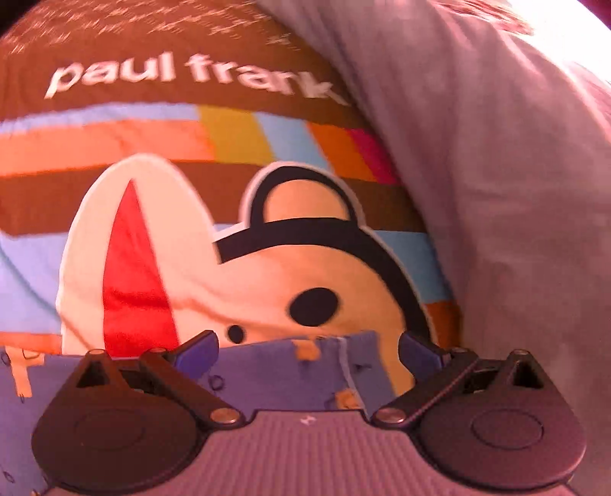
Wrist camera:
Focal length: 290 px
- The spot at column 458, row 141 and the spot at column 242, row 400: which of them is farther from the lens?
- the spot at column 458, row 141
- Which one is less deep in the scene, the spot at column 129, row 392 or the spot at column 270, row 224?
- the spot at column 129, row 392
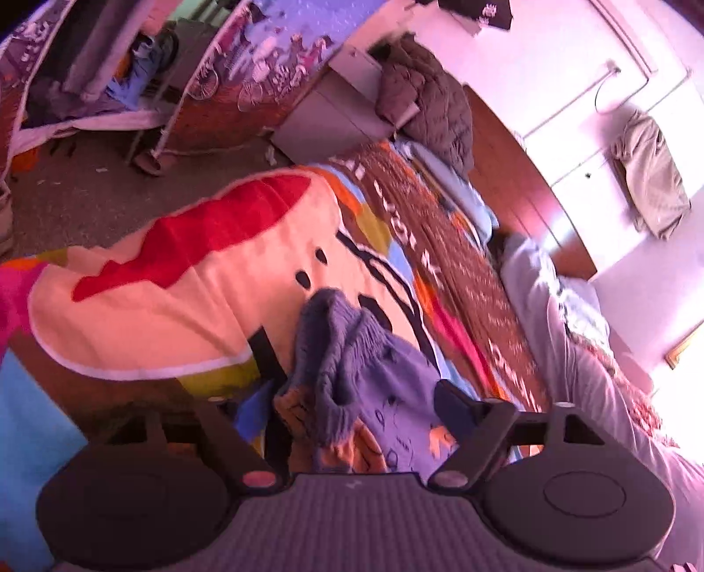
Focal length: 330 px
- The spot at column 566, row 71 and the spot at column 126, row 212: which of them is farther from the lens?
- the spot at column 566, row 71
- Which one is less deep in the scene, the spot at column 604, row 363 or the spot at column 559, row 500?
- the spot at column 559, row 500
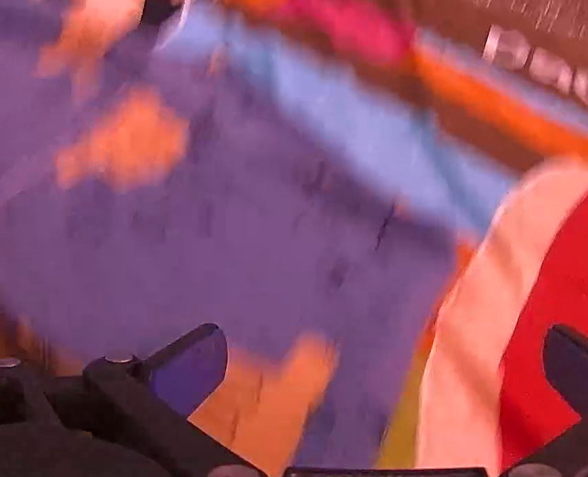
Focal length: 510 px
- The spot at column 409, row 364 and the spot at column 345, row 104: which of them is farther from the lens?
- the spot at column 345, row 104
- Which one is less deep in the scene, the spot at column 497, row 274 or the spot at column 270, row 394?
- the spot at column 270, row 394
